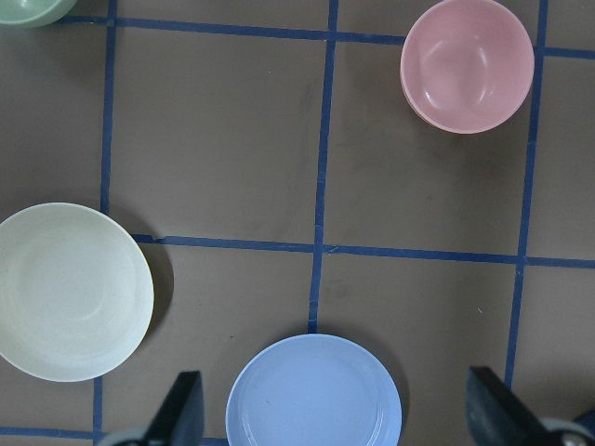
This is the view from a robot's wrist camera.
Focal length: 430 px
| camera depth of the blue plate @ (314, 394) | 0.510 m |
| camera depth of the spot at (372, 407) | 0.511 m |
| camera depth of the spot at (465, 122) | 0.470 m |
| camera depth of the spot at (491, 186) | 0.500 m |
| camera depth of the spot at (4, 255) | 0.480 m |
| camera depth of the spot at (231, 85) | 0.487 m |
